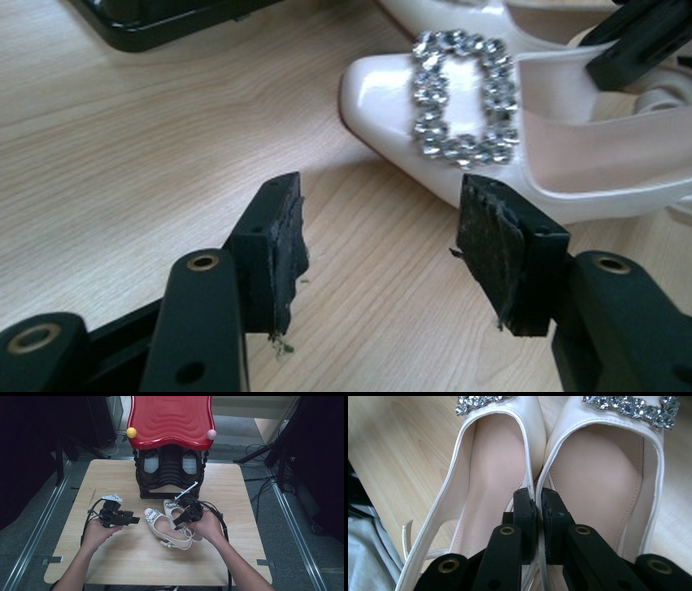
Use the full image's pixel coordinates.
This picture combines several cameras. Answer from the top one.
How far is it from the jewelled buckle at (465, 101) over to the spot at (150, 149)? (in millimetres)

~136 mm

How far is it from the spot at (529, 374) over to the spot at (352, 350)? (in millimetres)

~98 mm

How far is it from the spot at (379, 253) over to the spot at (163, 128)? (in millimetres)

~116 mm

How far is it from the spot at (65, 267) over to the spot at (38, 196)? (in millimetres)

~29 mm

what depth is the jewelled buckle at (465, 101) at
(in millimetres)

~146 mm

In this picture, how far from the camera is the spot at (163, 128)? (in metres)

~0.160 m

